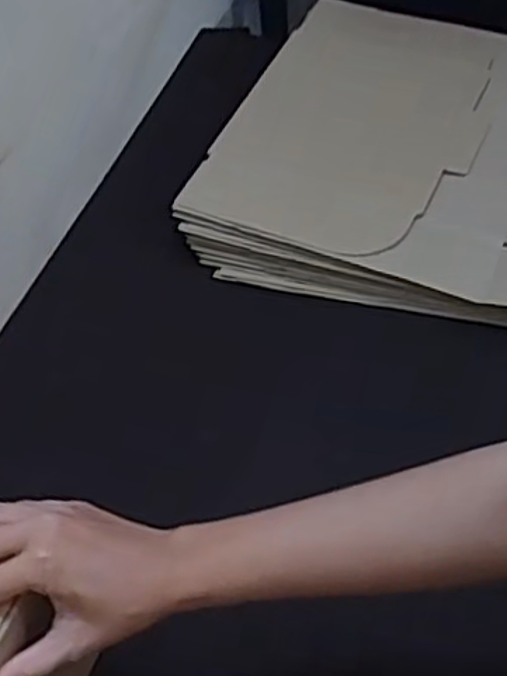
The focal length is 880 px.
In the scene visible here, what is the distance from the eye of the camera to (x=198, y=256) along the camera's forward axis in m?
0.793

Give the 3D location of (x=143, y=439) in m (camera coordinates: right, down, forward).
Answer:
(-0.089, 0.082, 0.706)

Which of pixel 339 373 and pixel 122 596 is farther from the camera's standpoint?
pixel 339 373

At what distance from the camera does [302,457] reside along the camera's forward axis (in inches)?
28.18

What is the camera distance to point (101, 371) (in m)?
0.697

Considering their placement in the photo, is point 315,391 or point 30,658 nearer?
point 30,658

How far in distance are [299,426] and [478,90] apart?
1.252 ft

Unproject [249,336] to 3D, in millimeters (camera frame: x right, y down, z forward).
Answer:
(-3, -1, 703)

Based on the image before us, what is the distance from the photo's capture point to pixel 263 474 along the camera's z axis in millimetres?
717

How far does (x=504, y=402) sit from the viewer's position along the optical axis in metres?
0.695

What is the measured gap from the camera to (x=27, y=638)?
437mm

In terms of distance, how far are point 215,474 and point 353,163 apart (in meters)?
0.308

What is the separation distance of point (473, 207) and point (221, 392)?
279 mm

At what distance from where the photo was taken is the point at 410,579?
17.25 inches

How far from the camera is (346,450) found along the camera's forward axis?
0.710 meters

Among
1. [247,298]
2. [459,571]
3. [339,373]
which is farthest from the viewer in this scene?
[247,298]

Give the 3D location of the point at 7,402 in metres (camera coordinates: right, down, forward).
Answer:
(-0.196, 0.052, 0.696)

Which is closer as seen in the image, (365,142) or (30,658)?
(30,658)

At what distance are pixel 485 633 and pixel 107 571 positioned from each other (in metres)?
0.252

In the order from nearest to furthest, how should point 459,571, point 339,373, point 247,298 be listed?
point 459,571 → point 339,373 → point 247,298

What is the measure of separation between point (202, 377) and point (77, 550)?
274 mm

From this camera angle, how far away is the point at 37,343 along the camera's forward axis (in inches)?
27.57

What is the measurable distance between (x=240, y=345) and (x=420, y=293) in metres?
0.160
